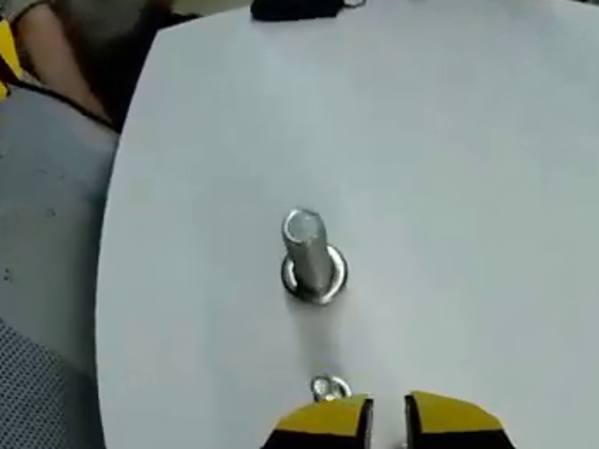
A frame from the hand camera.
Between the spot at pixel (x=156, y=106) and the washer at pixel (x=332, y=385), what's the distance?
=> roughly 12.0 in
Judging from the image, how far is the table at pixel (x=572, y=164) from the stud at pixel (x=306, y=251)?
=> roughly 9.6 in
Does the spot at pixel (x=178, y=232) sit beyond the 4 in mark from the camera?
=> yes
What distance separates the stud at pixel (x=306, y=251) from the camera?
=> roughly 6.4 in
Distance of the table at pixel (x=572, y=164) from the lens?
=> roughly 9.4 in
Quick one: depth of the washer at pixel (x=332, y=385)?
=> roughly 7.3 in
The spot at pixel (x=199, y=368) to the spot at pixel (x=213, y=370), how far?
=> roughly 0.4 in
